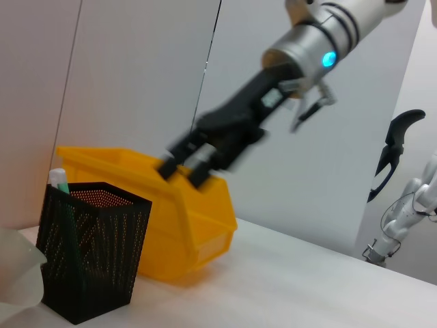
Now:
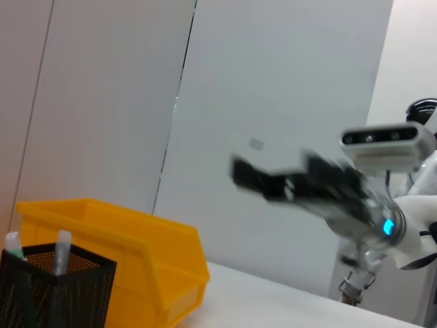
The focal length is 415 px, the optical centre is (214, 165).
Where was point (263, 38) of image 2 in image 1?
out of view
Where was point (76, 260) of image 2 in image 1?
[114, 199]
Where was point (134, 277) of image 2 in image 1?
[166, 219]
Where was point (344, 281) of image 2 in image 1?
[368, 248]
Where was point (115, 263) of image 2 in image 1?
[150, 202]
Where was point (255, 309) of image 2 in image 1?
[279, 261]
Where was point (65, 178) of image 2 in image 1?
[101, 127]
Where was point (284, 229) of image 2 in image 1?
[312, 188]
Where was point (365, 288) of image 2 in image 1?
[389, 255]
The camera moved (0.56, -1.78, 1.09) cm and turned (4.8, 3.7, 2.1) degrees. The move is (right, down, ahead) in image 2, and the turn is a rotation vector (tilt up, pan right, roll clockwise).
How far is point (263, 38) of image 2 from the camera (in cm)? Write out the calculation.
Match in image 1: out of view, so can't triangulate
Depth by eye ≈ 88.4 cm
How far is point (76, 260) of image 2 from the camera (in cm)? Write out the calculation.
Match in image 1: (114, 199)
Lens distortion: small
Corrected for the turn = (114, 199) rotated by (-4.8, -3.7, -2.1) degrees = (86, 240)
Disparity in y = 240 - 260 = -20 px
Pixels from centre = 240 - 165 = 75 px
Depth = (focal length * move down - pixels from centre * move ahead) / disparity = (415 * (-1.78) - 75 * 1.09) / (-20) = (-738.7 - 81.75) / (-20) = -820.45 / (-20) = 41.0 cm
